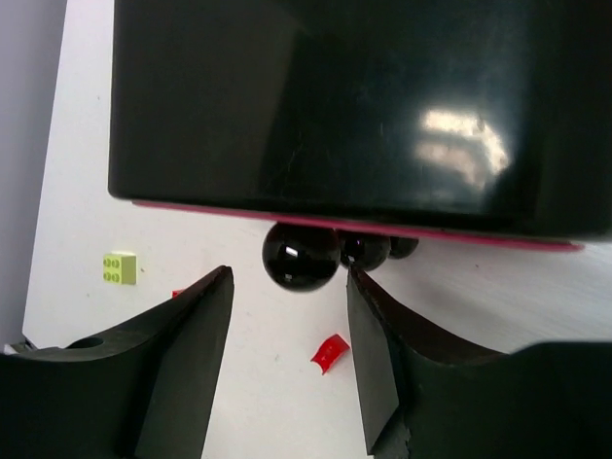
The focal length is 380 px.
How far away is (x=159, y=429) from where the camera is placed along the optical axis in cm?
7.6

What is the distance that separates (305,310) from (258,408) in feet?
0.367

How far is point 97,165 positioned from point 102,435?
19.40 inches

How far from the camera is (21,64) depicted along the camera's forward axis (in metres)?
0.518

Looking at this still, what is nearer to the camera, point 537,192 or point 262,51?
point 537,192

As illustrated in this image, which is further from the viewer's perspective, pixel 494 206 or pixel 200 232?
pixel 200 232

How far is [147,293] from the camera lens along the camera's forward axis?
17.06 inches

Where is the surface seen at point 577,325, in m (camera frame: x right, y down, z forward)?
(0.164, 0.058, 0.227)

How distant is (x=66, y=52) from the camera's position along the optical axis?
0.514m

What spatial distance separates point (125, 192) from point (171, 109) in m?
0.042

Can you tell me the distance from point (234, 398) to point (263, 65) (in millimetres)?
337

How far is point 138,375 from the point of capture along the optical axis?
66mm

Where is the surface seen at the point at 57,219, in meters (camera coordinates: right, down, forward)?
(-0.350, -0.014, 0.533)

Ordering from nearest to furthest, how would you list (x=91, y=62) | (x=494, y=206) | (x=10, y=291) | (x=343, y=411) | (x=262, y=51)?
(x=494, y=206) → (x=262, y=51) → (x=343, y=411) → (x=91, y=62) → (x=10, y=291)

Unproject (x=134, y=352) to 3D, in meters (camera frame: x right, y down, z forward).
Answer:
(-0.031, 0.022, 0.069)

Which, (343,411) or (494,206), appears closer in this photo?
(494,206)

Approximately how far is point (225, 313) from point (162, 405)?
5.9 centimetres

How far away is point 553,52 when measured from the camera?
81 millimetres

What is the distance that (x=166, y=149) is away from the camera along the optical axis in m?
0.141

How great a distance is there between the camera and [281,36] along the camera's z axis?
0.113 metres

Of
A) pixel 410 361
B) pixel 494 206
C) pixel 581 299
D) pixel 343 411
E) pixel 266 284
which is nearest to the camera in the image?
pixel 410 361

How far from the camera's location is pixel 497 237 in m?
0.090

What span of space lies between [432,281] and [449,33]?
0.207 metres
